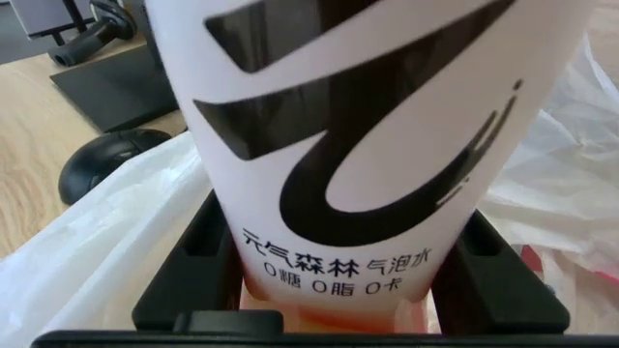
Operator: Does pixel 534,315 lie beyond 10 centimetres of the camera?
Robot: nope
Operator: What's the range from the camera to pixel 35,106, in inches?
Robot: roughly 13.7 inches
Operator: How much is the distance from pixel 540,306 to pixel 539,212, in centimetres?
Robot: roughly 10.1 centimetres
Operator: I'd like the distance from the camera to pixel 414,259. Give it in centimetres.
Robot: roughly 6.9 centimetres
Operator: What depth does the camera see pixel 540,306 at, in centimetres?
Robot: roughly 6.5 centimetres
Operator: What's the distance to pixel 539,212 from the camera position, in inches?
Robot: roughly 5.7 inches
